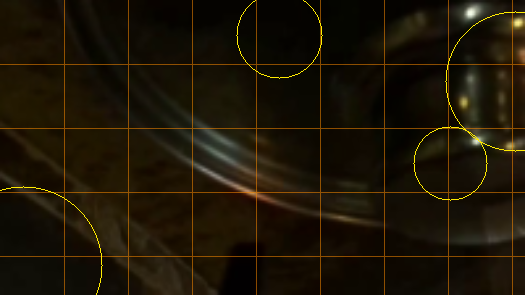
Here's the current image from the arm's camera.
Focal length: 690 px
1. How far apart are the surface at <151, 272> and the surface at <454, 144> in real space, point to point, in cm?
About 18.5 centimeters
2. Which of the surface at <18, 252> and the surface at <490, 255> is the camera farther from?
The surface at <490, 255>
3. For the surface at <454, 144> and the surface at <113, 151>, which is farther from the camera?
The surface at <113, 151>
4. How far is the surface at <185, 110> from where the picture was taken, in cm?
About 20.9 centimeters
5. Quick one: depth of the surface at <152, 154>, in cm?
About 24.4 centimeters
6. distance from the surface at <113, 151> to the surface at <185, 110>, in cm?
About 4.7 centimeters
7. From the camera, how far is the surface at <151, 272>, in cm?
About 29.2 centimeters
